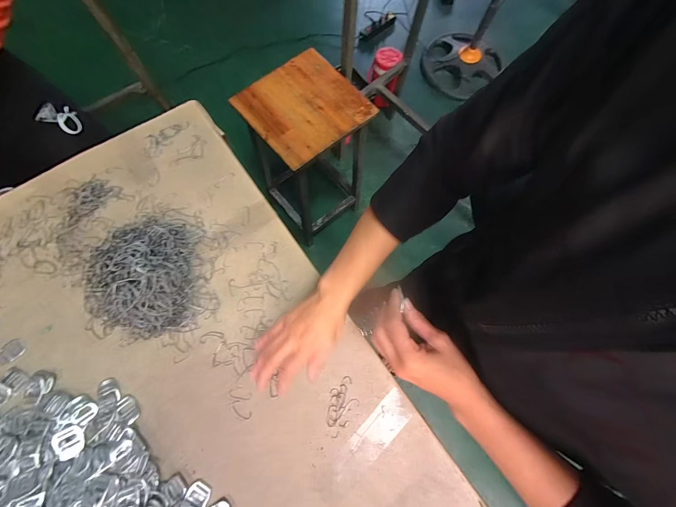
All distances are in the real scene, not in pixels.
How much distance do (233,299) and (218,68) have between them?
186.9 cm

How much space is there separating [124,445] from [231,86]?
1998 mm

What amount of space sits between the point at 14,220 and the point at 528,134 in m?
0.77

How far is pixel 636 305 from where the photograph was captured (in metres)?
0.14

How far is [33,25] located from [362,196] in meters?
1.43

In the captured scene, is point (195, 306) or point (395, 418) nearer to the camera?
point (395, 418)

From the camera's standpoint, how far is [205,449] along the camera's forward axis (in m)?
0.42

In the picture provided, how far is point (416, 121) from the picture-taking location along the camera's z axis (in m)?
1.18

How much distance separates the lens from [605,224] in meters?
0.16

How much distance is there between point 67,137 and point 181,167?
0.27 meters

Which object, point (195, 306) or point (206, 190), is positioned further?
point (206, 190)

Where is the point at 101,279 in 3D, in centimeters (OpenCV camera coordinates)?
(-33.2, 3.6, 40.1)

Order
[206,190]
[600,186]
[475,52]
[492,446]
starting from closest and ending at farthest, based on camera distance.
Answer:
1. [600,186]
2. [492,446]
3. [206,190]
4. [475,52]

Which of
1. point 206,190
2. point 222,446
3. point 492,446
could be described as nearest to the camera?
point 492,446

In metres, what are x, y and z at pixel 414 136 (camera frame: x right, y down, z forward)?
(0.428, -0.652, 1.598)

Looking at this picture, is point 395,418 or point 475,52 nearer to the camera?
point 395,418

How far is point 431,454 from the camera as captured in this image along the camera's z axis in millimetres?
417

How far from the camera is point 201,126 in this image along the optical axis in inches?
22.34

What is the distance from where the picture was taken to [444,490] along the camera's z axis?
40.4 centimetres

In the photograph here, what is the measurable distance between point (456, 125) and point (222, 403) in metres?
0.48

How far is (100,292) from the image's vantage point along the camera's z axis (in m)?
0.41

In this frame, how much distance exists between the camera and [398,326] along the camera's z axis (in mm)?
299

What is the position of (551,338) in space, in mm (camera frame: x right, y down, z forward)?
(128, 51, 172)
